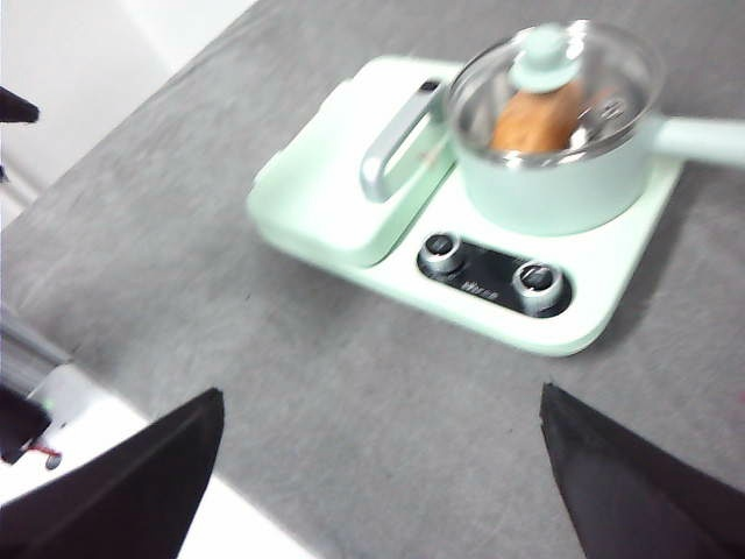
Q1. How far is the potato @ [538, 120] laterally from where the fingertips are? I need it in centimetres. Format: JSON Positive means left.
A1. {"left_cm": -11.7}

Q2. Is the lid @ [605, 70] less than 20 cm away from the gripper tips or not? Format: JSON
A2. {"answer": false}

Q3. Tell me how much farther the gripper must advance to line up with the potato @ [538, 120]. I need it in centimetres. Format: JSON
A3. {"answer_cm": 30.7}

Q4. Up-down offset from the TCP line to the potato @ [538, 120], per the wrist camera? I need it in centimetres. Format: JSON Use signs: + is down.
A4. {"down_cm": -3.9}

